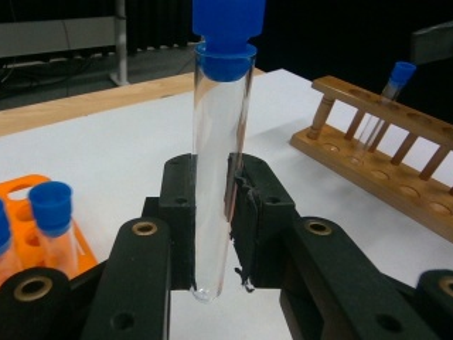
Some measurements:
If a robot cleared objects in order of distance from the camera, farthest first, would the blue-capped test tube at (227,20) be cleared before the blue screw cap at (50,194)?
no
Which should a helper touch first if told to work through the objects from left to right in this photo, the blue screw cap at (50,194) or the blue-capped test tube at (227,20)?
the blue screw cap
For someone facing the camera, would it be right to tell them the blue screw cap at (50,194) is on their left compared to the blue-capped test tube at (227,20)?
no
